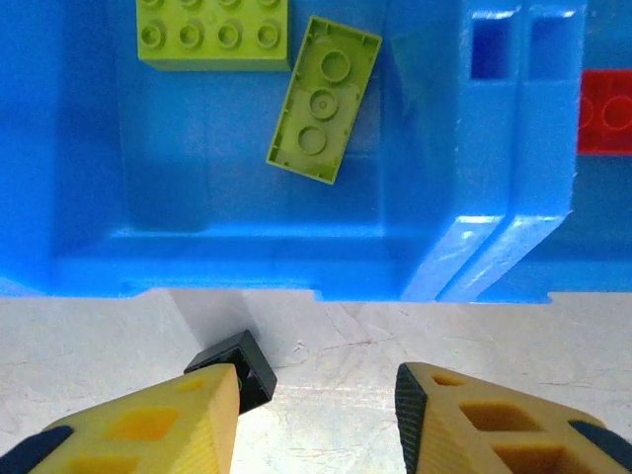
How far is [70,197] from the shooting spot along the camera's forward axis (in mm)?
154

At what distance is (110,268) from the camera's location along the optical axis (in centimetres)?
14.2

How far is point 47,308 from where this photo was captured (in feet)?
0.683

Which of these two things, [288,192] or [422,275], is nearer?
[422,275]

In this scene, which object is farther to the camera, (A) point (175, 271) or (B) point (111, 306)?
(B) point (111, 306)

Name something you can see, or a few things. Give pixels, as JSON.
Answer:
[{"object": "black cube", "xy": [238, 364]}]

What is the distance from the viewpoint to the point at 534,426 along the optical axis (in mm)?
63

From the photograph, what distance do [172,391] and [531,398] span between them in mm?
68

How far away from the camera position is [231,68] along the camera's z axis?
0.575 feet

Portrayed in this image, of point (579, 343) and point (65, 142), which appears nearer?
point (65, 142)

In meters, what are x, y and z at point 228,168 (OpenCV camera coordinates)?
(-0.040, -0.034, 0.186)

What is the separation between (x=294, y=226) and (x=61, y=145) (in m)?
0.101

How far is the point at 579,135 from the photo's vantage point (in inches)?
6.14

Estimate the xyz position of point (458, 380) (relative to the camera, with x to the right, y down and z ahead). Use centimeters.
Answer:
(3.0, 2.9, 7.9)

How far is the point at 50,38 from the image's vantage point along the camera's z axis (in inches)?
5.73

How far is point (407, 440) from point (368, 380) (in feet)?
0.394

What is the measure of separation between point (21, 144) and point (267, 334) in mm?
132

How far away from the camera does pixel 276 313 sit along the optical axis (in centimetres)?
20.0
